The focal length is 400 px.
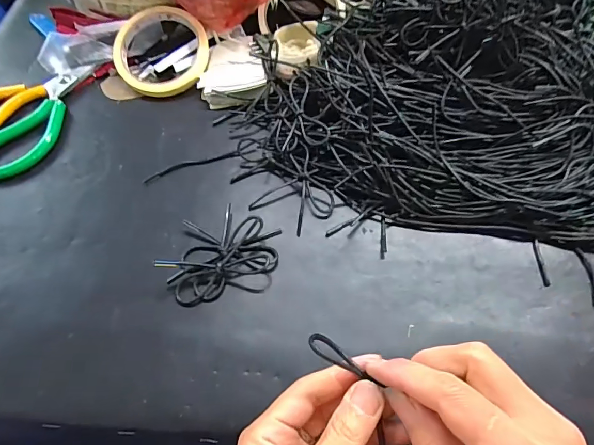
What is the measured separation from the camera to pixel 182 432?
0.26 meters

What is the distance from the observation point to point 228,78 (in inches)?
15.63

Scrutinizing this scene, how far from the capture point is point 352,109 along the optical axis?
348 mm

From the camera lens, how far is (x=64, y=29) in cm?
43.7

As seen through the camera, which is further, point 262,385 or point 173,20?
point 173,20

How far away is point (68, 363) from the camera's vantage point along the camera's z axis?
0.28 m

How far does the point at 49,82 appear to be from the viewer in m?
0.39

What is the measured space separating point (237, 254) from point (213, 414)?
0.11m

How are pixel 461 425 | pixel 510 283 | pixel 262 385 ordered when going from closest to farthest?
pixel 461 425 → pixel 262 385 → pixel 510 283

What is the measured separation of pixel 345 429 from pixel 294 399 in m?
0.03

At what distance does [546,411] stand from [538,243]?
190 millimetres

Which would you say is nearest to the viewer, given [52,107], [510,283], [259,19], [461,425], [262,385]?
[461,425]

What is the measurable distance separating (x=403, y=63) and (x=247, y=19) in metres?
0.17

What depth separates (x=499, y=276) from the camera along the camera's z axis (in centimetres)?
30.8

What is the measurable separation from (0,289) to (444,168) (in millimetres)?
354

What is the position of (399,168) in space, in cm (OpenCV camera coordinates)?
(8.4, -4.5, 32.9)

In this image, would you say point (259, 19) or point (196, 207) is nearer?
point (196, 207)

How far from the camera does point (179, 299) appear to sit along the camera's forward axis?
0.964ft

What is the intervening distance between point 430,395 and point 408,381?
11mm

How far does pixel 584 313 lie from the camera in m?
0.29

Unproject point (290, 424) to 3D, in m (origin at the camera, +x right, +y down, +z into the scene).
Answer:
(-0.003, 0.102, 0.204)

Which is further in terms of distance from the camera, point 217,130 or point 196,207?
point 217,130

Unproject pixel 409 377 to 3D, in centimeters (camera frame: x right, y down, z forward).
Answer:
(5.1, 7.0, 18.3)
